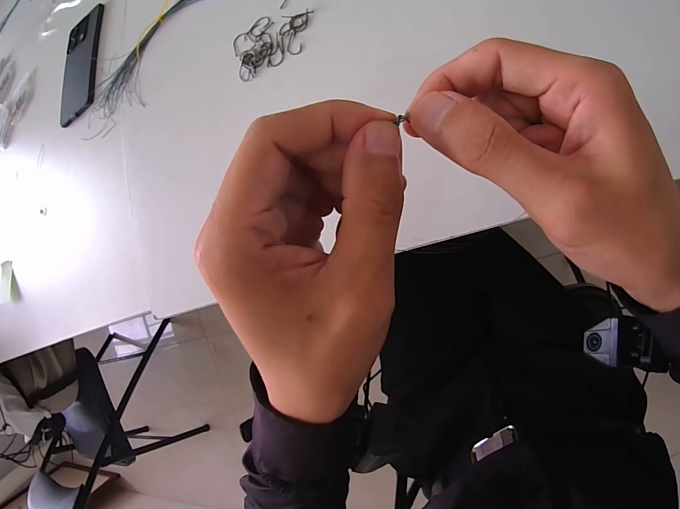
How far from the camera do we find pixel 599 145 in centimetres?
10.5

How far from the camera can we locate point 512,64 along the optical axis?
0.11 metres

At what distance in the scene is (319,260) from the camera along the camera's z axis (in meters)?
0.14

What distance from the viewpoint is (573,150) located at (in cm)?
11.3

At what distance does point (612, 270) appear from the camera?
11.3cm

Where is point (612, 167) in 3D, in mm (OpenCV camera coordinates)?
(87, -30, 101)

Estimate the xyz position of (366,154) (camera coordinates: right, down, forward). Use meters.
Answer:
(0.008, -0.033, 0.124)

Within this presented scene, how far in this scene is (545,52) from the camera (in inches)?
4.24

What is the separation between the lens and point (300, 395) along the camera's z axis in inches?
5.76

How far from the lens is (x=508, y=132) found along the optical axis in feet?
0.36

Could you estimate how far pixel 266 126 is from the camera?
11.7 cm

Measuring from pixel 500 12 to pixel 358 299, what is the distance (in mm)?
244

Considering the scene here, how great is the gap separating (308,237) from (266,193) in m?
0.04

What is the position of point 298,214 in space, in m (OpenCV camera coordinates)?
(-0.017, -0.016, 0.154)
